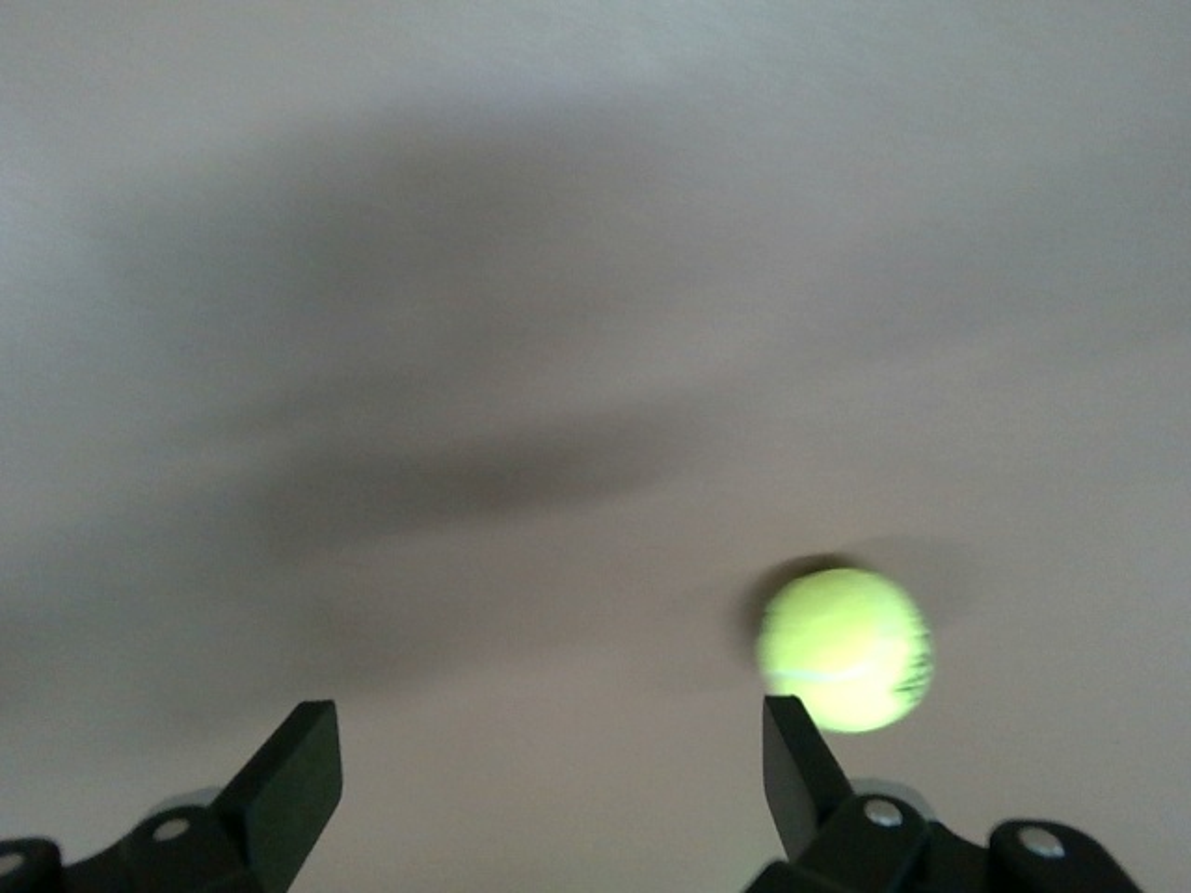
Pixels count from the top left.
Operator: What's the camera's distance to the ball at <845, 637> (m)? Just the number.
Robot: 0.292
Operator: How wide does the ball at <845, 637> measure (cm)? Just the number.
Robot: 7.1
